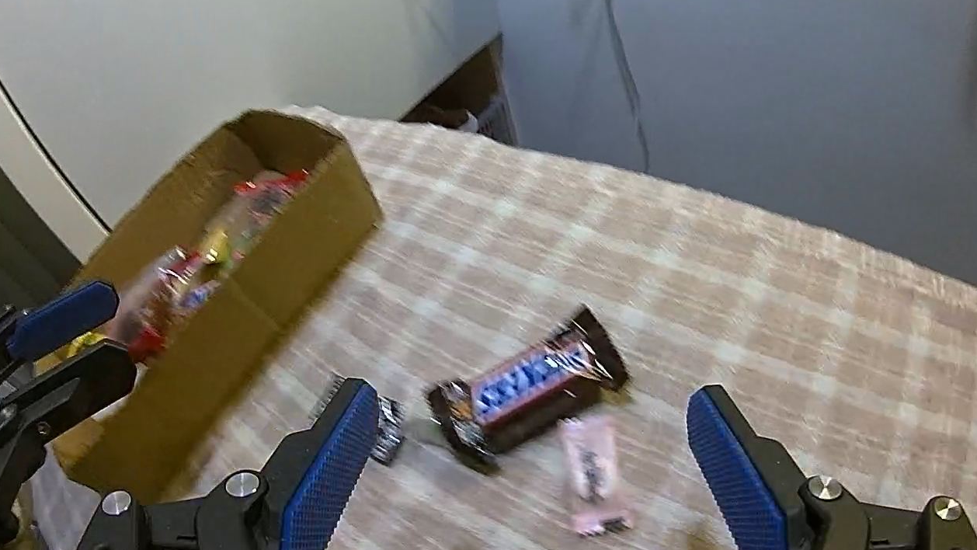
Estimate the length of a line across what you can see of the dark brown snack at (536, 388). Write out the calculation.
Physical size ≈ 7.9 cm
Endpoints: (445, 437), (614, 347)
Size in pixels = √((614 - 445)² + (437 - 347)²) = 191 px
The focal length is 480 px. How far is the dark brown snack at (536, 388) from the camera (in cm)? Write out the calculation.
Depth = focal length × physical size / size in pixels = 480 × 7.9 / 191 = 19.9 cm
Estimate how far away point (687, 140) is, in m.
0.694
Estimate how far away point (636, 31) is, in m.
0.603
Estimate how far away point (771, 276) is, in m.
0.220
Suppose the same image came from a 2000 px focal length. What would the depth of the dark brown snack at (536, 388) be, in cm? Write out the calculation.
Depth = focal length × physical size / size in pixels = 2000 × 7.9 / 191 = 82.7 cm
